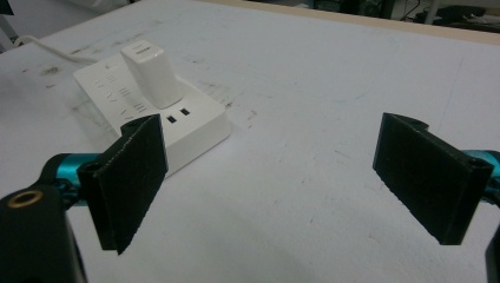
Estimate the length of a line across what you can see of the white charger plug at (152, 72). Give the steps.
Real size ≈ 6.4 cm
Edges: (137, 41), (169, 105)
Size in the image = √((169 − 137)² + (105 − 41)²) = 72 px
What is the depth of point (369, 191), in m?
0.19
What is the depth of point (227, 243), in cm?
17.1
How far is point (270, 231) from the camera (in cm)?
17.4
